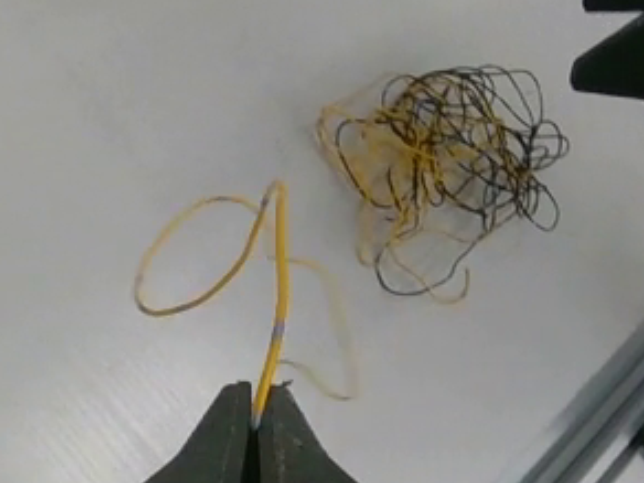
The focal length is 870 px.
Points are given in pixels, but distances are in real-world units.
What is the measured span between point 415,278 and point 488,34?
21.0cm

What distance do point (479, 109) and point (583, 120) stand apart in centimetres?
9.7

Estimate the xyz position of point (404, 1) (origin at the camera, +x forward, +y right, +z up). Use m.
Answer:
(0.644, 0.056, 0.172)

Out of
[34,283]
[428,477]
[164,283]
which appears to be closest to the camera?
[34,283]

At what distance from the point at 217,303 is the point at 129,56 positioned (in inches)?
6.49

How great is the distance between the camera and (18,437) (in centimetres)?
44.4

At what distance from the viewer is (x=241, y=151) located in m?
0.551

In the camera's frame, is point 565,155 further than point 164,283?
Yes

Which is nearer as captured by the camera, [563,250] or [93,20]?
[93,20]

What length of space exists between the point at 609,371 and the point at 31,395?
39.7cm

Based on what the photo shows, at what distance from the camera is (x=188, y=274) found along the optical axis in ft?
1.678

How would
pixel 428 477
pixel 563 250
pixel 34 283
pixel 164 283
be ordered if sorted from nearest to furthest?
1. pixel 34 283
2. pixel 164 283
3. pixel 428 477
4. pixel 563 250

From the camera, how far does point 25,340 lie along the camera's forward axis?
460 mm

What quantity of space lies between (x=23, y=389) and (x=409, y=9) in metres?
0.383

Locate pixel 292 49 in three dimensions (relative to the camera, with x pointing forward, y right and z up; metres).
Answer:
(0.590, -0.024, 0.127)

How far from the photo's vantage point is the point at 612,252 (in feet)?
2.141

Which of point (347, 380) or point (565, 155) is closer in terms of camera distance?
point (347, 380)

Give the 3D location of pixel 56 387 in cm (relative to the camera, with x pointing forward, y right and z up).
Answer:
(45.9, -14.9, -8.1)

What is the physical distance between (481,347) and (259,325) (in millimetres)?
158

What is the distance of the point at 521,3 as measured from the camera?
0.692m

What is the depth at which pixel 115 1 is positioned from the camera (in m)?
0.548

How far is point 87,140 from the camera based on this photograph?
511 millimetres

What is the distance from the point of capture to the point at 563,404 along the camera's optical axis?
1.950ft
